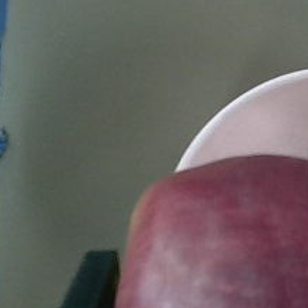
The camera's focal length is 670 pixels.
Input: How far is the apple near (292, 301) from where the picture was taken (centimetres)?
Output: Approx. 11.0 cm.
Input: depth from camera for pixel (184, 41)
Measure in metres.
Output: Approx. 0.276 m.
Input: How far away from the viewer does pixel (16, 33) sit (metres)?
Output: Approx. 0.276 m.
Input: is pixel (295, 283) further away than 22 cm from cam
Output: No.
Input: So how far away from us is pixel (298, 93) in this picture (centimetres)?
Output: Approx. 25.1 cm.
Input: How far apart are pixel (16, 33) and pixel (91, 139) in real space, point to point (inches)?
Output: Approx. 2.1 in.
